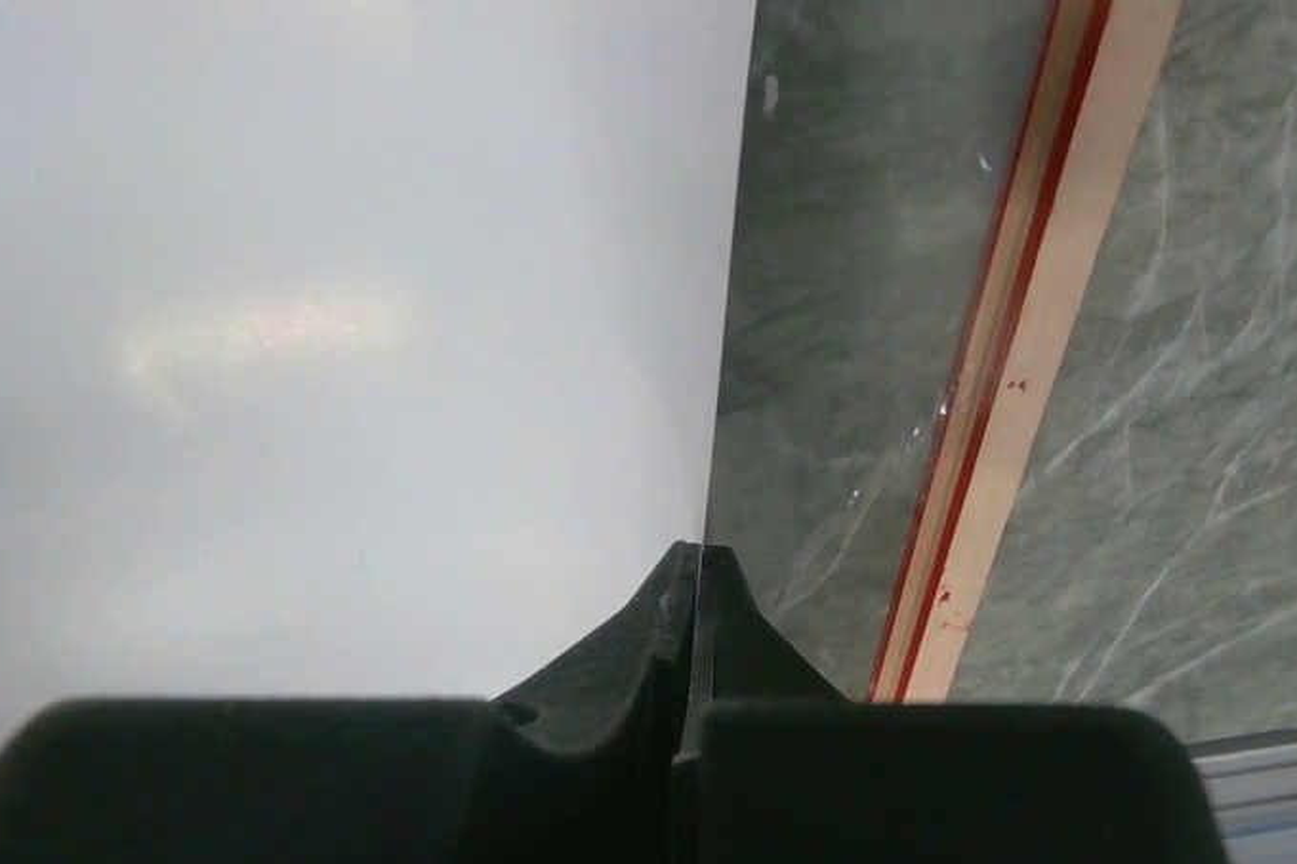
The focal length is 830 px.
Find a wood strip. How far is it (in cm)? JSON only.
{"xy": [1107, 39], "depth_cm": 17.2}
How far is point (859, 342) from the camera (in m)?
0.226
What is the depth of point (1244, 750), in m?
0.373
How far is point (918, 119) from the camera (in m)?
0.195
